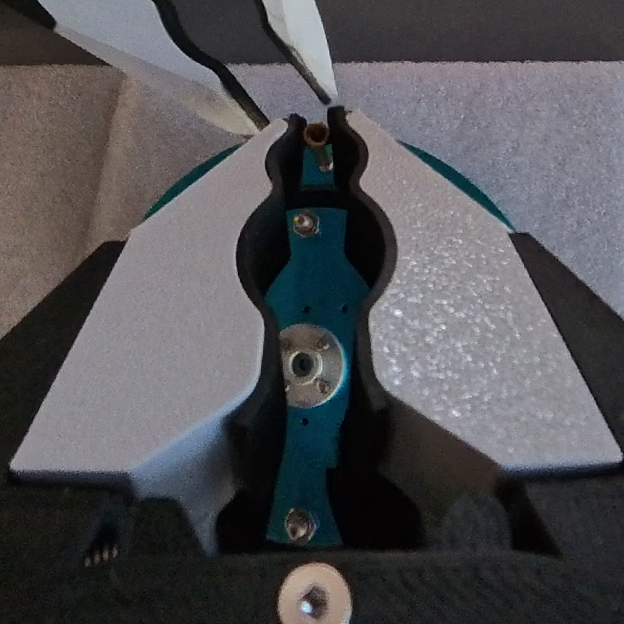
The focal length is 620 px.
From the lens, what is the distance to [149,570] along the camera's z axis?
0.194ft

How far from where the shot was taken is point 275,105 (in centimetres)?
19.7

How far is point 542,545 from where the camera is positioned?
65 millimetres

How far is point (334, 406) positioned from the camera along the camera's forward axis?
0.16 m

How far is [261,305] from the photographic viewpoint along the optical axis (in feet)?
0.28
